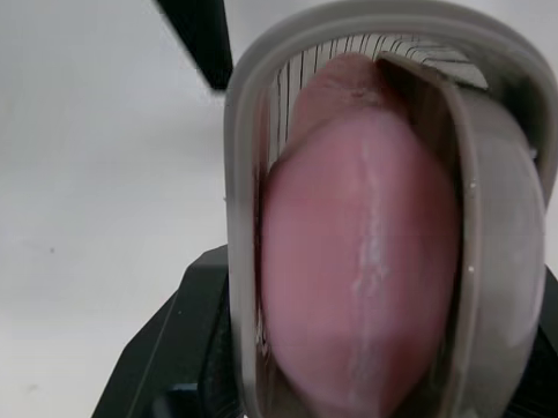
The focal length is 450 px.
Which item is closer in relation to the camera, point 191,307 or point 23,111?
point 191,307

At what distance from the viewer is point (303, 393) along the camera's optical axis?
6.2 cm

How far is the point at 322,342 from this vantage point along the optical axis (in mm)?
57

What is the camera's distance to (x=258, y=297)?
0.064 m

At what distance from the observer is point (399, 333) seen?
0.055 m

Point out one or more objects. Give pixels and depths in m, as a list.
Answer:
- pink soap bar [361, 275]: 0.054 m

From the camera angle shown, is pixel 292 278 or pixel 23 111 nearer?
pixel 292 278

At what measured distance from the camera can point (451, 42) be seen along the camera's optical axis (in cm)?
6.8

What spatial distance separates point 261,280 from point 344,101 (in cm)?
2.7

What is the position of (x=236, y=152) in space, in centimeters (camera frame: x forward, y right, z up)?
(6.2, -0.6, 0.8)

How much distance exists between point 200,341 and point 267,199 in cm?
2.1

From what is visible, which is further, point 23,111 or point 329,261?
point 23,111

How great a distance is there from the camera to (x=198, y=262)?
0.075 metres

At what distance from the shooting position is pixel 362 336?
5.5 cm

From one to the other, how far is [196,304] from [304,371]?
1.8cm

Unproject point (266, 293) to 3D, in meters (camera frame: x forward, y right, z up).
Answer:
(0.061, -0.002, -0.011)

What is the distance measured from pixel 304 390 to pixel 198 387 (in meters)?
0.015

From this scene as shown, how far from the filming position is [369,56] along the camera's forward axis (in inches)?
2.76
